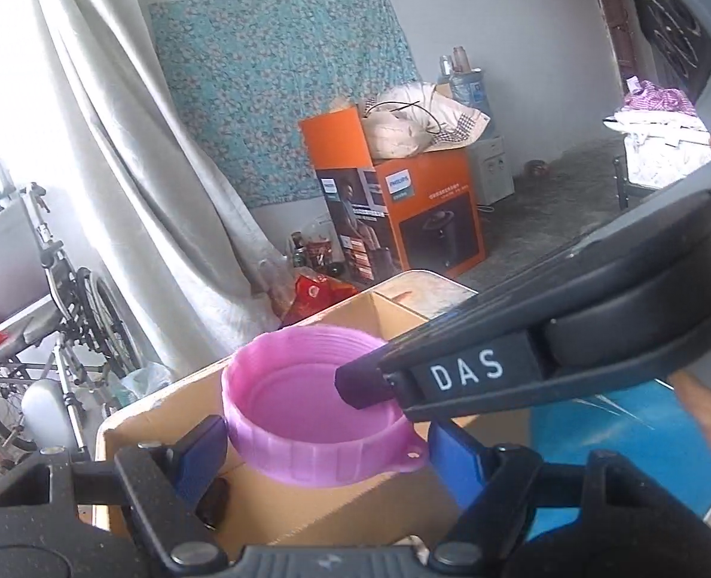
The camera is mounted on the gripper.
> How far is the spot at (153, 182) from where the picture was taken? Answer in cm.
120.5 cm
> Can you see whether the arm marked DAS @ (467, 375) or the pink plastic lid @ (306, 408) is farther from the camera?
The pink plastic lid
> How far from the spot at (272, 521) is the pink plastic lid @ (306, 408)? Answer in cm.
26.2 cm
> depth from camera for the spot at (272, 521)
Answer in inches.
13.9 in
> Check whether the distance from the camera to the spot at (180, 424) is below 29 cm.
No
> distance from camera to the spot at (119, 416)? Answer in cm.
38.1 cm
